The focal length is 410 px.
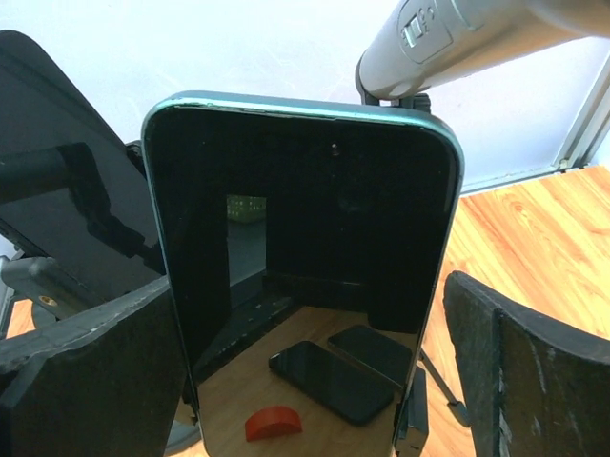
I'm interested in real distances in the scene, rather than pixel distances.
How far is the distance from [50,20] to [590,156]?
0.623 metres

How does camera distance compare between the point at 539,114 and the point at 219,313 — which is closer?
the point at 219,313

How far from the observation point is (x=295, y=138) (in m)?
0.083

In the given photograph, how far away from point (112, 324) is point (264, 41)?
313 millimetres

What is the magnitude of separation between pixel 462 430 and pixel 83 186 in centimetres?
31.6

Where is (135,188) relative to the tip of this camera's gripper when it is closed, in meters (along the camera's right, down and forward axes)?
(-0.094, -0.038, 0.070)

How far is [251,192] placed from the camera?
9.1 centimetres

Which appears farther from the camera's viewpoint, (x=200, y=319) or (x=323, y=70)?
(x=323, y=70)

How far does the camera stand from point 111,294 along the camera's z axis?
195 millimetres

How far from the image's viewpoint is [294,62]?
372 millimetres

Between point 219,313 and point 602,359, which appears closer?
point 602,359

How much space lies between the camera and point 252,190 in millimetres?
91

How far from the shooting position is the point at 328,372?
0.116m

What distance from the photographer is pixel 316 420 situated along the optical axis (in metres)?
0.127

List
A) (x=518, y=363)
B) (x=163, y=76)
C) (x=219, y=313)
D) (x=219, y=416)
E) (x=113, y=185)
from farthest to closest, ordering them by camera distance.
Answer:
(x=163, y=76)
(x=113, y=185)
(x=219, y=416)
(x=219, y=313)
(x=518, y=363)

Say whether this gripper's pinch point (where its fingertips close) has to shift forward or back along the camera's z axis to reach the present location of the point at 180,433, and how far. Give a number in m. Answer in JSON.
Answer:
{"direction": "forward", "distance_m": 0.176}

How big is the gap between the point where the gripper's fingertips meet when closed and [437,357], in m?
0.256

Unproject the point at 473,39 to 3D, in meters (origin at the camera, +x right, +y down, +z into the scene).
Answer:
(0.039, -0.044, 0.091)

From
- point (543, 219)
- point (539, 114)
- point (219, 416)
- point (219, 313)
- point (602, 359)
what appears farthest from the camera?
point (539, 114)

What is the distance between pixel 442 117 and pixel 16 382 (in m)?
0.464

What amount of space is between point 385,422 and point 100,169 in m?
0.168

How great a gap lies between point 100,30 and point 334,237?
0.316 m

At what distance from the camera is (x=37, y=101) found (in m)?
0.178

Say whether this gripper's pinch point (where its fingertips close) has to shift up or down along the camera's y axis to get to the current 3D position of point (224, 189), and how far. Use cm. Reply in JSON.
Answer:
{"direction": "up", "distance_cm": 2.6}

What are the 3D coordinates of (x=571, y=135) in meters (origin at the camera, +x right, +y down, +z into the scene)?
(0.357, -0.125, 0.516)

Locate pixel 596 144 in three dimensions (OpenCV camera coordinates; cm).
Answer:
(39.5, -11.5, 51.8)

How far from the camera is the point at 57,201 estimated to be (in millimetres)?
180
